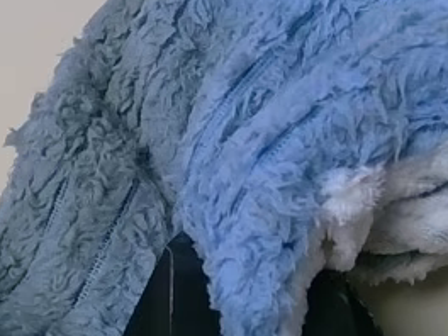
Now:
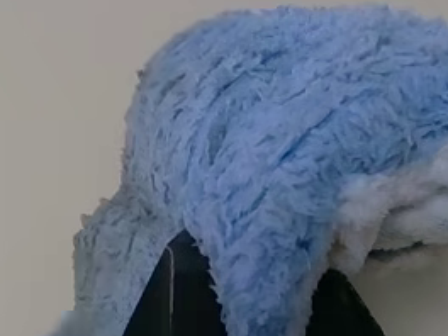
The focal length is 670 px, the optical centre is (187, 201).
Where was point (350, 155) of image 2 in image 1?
moved
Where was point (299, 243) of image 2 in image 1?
moved
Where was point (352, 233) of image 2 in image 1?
moved
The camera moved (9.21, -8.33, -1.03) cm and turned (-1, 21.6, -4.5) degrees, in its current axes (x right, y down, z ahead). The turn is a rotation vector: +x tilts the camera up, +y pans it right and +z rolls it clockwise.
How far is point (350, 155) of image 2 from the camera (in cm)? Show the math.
Match in image 1: it moved, so can't triangulate
Estimated depth ≈ 9.9 cm
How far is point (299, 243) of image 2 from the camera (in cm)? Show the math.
Match in image 1: it moved, so can't triangulate
Estimated depth ≈ 9.5 cm
